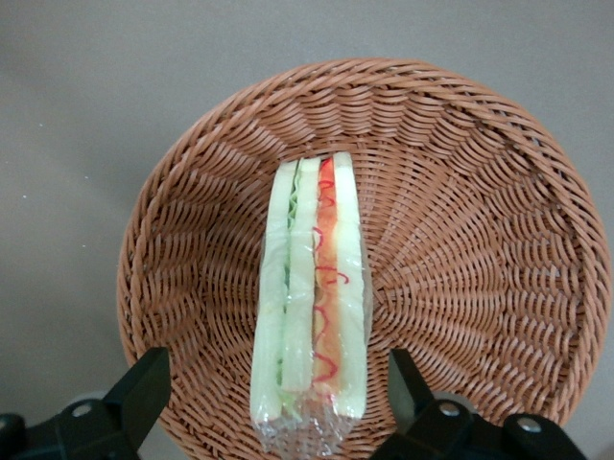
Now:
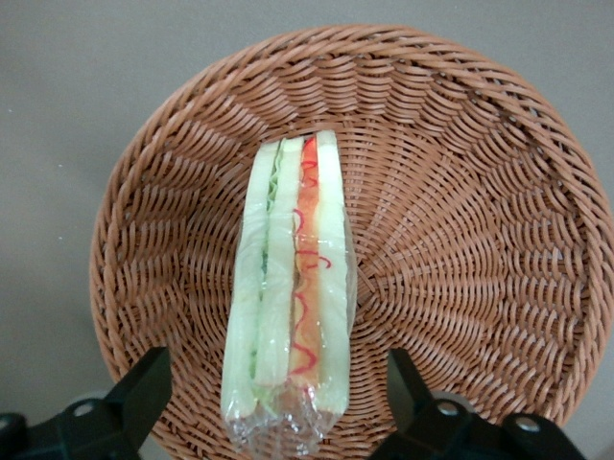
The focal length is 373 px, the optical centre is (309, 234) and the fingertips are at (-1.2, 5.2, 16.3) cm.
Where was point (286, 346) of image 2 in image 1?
[311, 356]
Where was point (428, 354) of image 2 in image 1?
[432, 362]
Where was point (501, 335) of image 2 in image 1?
[501, 346]
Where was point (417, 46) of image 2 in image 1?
[430, 79]
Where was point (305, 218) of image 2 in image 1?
[324, 236]
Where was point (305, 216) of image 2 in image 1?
[324, 234]
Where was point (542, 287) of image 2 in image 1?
[540, 301]
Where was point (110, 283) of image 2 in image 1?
[137, 291]
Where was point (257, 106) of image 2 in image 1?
[278, 129]
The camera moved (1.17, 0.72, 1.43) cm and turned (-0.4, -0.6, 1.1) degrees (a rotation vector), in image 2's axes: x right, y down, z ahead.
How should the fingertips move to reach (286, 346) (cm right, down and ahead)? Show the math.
Same point in image 1: (311, 356)
Lens distortion: small
Without the rotation = (311, 356) rotated by (0.4, 0.6, -1.1) degrees = (317, 353)
Parallax in x = 317 - 286 = 31 px
Pixels from centre = 317 - 309 = 8 px
Depth = (focal length · move right - pixels from centre · move ahead) / parallax = (373 · 1.17 - 8 · 1.43) / 31 = (436.41 - 11.44) / 31 = 424.97 / 31 = 13.7 cm
Right of the camera = (x - centre x) · depth / focal length = (286 - 309) · 13.7 / 373 = -0.8 cm
Down from the camera = (y - centre y) · depth / focal length = (346 - 234) · 13.7 / 373 = 4.1 cm
From the fingertips = (right, down, depth) - fingertips = (-0.8, 4.1, 13.7) - (-1.2, 5.2, 16.3) = (0.4, -1.1, -2.6) cm
Is that point where the fingertips would close? maybe
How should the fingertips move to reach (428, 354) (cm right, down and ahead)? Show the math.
Same point in image 1: (432, 362)
Lens distortion: small
Without the rotation = (432, 362) rotated by (0.4, 0.6, -1.1) degrees = (438, 357)
Parallax in x = 438 - 428 = 10 px
Pixels from centre = 438 - 309 = 129 px
Depth = (focal length · move right - pixels from centre · move ahead) / parallax = (373 · 1.17 - 129 · 1.43) / 10 = (436.41 - 184.47) / 10 = 251.94 / 10 = 25.2 cm
Right of the camera = (x - centre x) · depth / focal length = (428 - 309) · 25.2 / 373 = 8.0 cm
Down from the camera = (y - centre y) · depth / focal length = (354 - 234) · 25.2 / 373 = 8.1 cm
From the fingertips = (right, down, depth) - fingertips = (8.0, 8.1, 25.2) - (-1.2, 5.2, 16.3) = (9.2, 2.9, 8.9) cm
Is that point where the fingertips would close? no
